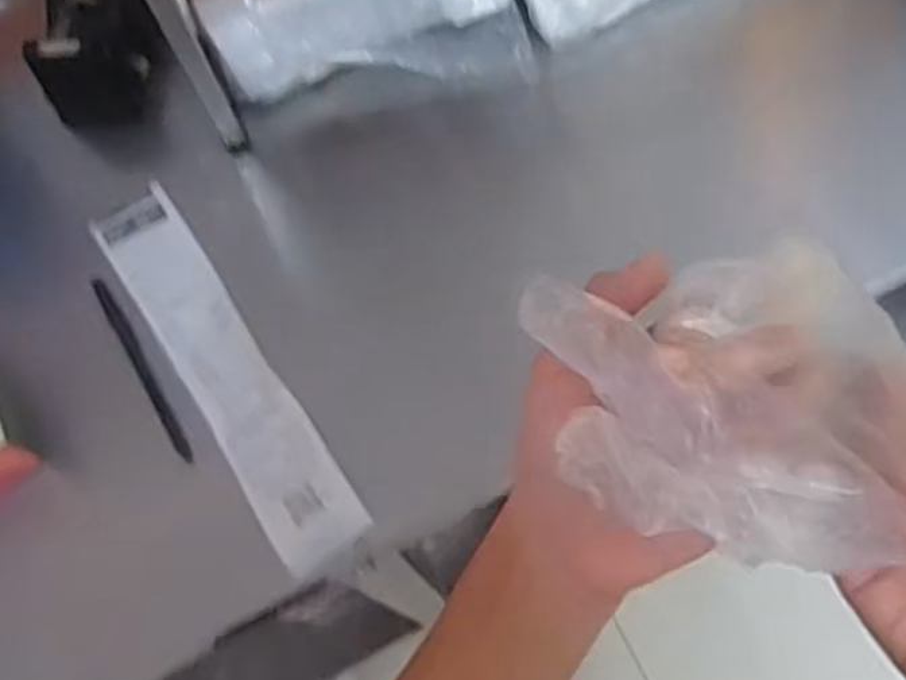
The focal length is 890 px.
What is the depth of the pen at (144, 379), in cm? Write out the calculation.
Edges: (96, 278), (192, 463)
True span across the view ≈ 14.2 cm
Span in pixels = √((192 − 96)² + (463 − 278)²) = 208 px
Depth = focal length × true span ÷ span in pixels = 890 × 14.2 ÷ 208 = 60.8 cm
